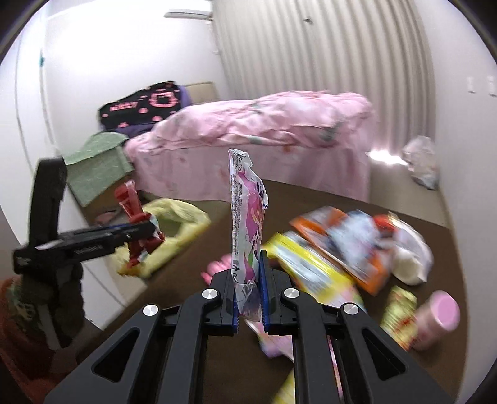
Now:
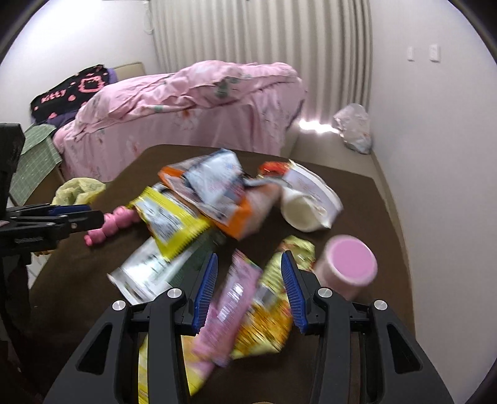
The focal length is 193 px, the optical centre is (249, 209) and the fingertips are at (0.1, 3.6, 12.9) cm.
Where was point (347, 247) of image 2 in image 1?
[445, 303]
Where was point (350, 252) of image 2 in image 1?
[447, 307]
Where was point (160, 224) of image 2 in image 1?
[309, 278]
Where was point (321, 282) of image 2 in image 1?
[422, 327]
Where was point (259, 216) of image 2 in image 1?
[386, 275]
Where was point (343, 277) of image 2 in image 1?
[442, 325]
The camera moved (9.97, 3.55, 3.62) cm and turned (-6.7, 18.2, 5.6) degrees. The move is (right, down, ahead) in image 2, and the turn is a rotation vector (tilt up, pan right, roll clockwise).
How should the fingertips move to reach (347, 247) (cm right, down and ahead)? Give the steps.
In image 1: (445, 303)
Lens distortion: too large to triangulate
Depth by eye ≈ 14.9 cm
Right of the camera ≈ 8.5 cm
Down from the camera ≈ 3.3 cm
From the fingertips = (right, down, depth) - fingertips = (8.5, 3.3, 14.9) - (0.1, 3.6, 12.9) = (8.4, -0.3, 2.0) cm
If I closed now, would that point be between the fingertips? no
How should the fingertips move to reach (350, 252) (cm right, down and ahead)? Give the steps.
In image 1: (447, 307)
Lens distortion: too large to triangulate
Depth by eye ≈ 14.4 cm
Right of the camera ≈ 8.6 cm
Down from the camera ≈ 3.7 cm
From the fingertips = (right, down, depth) - fingertips = (8.6, 3.7, 14.4) - (0.1, 3.6, 12.9) = (8.5, 0.1, 1.5) cm
If I closed now, would that point be between the fingertips? no
